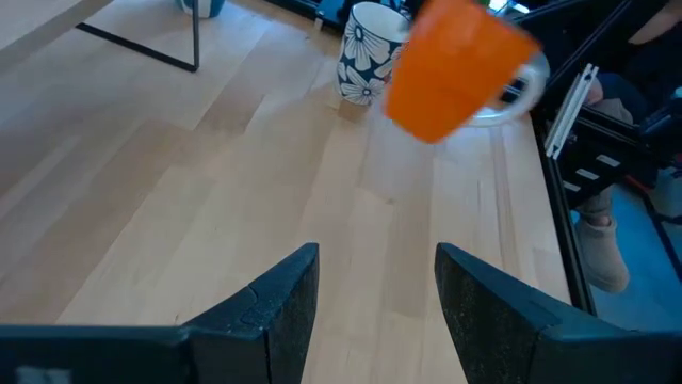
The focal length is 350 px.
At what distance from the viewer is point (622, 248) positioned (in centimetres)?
196.6

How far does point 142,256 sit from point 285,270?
0.257 meters

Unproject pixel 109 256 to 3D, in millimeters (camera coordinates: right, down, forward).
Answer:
(-191, 50, 278)

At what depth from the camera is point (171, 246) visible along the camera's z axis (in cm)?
29.8

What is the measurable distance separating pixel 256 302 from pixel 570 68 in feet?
2.185

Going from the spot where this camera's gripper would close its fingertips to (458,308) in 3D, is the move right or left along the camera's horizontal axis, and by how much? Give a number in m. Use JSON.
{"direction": "right", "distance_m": 0.019}

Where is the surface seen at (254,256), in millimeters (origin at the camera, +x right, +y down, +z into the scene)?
(-82, 56, 316)

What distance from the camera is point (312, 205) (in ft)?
1.210

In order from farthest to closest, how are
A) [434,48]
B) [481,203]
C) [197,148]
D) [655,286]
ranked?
[655,286] → [481,203] → [197,148] → [434,48]

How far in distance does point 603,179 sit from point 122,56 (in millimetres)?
854

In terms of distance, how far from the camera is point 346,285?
329 millimetres

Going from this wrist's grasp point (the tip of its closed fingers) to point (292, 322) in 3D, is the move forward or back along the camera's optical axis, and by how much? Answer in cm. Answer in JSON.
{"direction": "back", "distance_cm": 3.7}

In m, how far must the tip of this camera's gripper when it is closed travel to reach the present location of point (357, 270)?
0.238

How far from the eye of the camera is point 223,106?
0.410 metres

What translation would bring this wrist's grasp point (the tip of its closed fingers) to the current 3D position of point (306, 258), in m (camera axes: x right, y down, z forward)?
(-0.020, -0.002, -0.018)

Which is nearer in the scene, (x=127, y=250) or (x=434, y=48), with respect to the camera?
(x=434, y=48)

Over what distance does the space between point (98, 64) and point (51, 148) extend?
0.127m

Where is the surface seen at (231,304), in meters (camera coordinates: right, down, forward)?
(-0.021, 0.021, 0.066)

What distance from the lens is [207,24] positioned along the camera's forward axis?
0.488 meters

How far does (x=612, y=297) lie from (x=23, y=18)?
2.234m

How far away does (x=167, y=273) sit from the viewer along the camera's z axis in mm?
285

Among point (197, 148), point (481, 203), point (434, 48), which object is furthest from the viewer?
point (481, 203)

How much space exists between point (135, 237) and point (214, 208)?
7.0cm

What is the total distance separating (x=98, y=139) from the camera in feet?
1.095

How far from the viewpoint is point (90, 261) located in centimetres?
27.1

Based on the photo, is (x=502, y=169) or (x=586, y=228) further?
(x=586, y=228)

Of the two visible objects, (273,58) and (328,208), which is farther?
(273,58)
